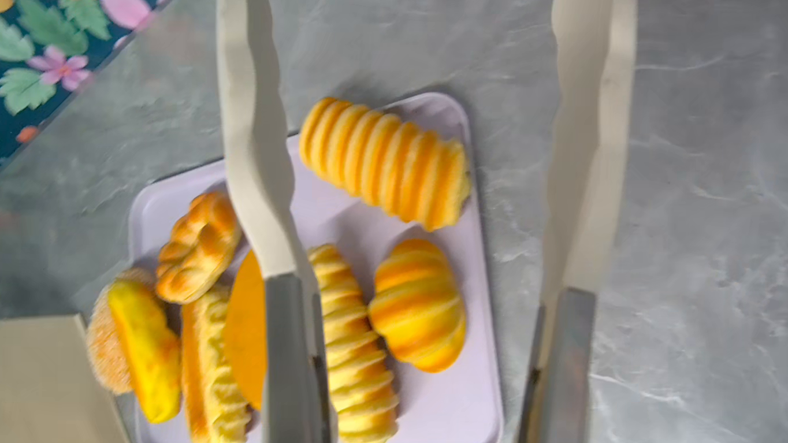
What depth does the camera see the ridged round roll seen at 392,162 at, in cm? about 27.8cm
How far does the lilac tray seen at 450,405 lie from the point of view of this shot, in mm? about 296mm
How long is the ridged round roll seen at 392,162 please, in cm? about 13.9cm
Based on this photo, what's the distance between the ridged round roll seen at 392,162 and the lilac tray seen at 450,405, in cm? about 17.5cm
